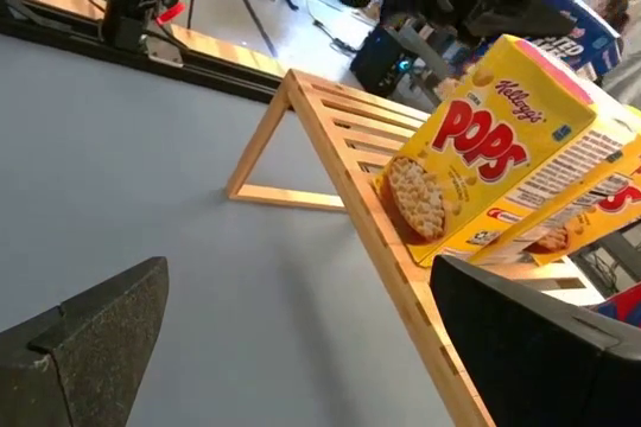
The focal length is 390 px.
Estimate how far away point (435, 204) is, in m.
0.228
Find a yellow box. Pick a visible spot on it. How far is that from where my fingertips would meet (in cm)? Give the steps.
Where the fingertips would meet: at (310, 276), depth ≈ 10.9 cm
Yellow box: at (527, 126), depth ≈ 18.9 cm
Ahead = object depth - fingertip depth = 18.9 - 10.9 = 8.0 cm
Right of the fingertips ≈ 11.6 cm
Down from the fingertips ≈ -6.0 cm
Distance = sqrt(ahead^2 + right^2 + down^2) = sqrt(8.0^2 + 11.6^2 + (-6.0)^2) = 15.3 cm
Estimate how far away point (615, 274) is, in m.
2.558
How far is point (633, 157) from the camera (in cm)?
20.2
